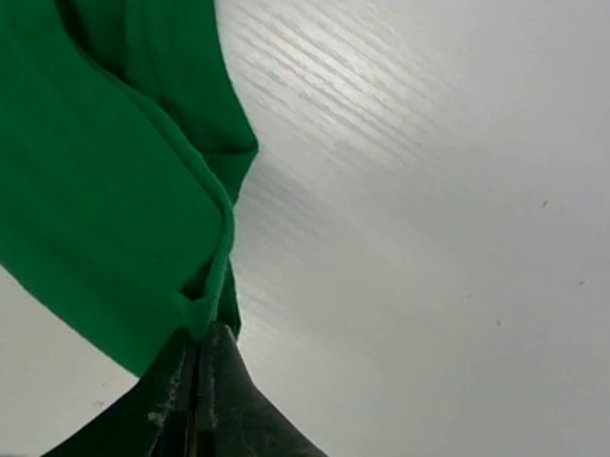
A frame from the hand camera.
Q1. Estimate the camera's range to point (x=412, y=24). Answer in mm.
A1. Roughly 262 mm

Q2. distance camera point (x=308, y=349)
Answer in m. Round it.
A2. Roughly 0.30 m

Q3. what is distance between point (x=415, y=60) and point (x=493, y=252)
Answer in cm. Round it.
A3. Roughly 9 cm

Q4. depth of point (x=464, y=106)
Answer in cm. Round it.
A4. Roughly 27 cm

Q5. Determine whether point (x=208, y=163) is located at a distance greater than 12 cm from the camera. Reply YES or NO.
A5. YES

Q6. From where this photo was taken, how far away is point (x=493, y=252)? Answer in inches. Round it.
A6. Roughly 12 in

